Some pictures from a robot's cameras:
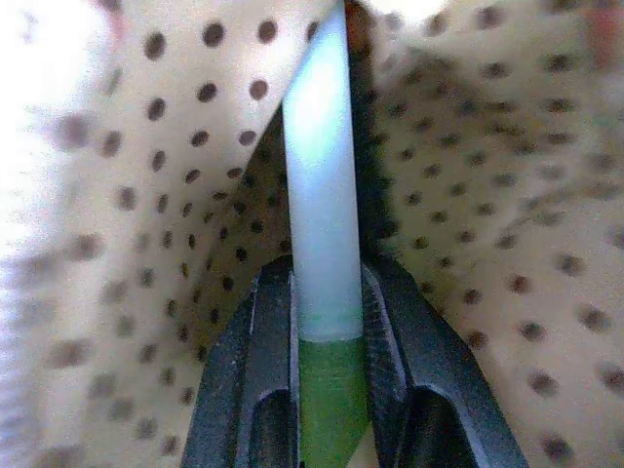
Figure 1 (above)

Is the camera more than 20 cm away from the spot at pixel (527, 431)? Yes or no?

No.

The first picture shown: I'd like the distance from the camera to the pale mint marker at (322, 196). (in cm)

7.9 cm.

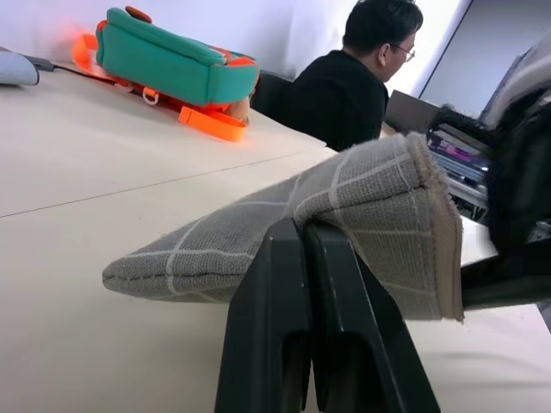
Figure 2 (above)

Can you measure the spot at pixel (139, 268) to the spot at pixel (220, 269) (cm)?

3.1 cm.

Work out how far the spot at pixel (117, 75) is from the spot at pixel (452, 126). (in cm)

57.0 cm.

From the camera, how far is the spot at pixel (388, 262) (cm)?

9.7 cm.

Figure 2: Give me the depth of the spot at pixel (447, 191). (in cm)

8.4 cm.

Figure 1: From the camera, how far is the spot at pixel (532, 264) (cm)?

8.5 cm.

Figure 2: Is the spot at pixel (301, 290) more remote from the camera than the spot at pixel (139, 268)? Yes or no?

No.

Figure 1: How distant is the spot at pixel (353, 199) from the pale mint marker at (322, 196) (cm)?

0.7 cm.

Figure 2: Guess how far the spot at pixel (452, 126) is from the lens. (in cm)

19.3 cm.

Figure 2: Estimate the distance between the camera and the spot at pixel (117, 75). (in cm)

58.4 cm.

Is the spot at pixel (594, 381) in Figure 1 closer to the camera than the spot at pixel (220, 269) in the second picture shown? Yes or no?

Yes.

